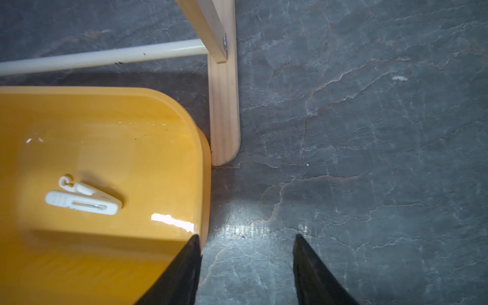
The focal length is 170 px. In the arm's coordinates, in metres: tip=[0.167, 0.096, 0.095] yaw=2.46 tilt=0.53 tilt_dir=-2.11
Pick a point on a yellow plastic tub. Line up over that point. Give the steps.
Yellow plastic tub: pixel (121, 138)
Spot straight below the gripper: (252, 204)
Error right in the image ≈ -0.149 m
Error up in the image ≈ 0.067 m
Image right, in the arm's axes = (cos(yaw), sin(yaw)) = (cos(2.46), sin(2.46)) = (-0.777, 0.630)
Image up, in the arm's axes = (-sin(yaw), cos(yaw)) = (-0.630, -0.777)
Move = error right × image right + error up × image up = -0.149 × (-0.777, 0.630) + 0.067 × (-0.630, -0.777) = (0.074, -0.146) m
New position = tip + move = (0.167, 0.096) + (0.074, -0.146) = (0.241, -0.050) m
Distance to move = √(0.074² + (-0.146)²) = 0.164 m
Already lined up (within 0.02 m)? 0.164 ≥ 0.02, so no
